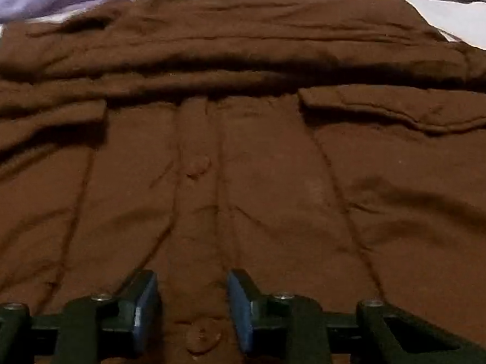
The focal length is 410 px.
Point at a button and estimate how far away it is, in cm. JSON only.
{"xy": [204, 334], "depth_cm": 14.1}
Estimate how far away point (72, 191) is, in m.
0.212
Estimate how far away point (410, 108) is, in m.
0.234
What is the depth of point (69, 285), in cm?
16.2
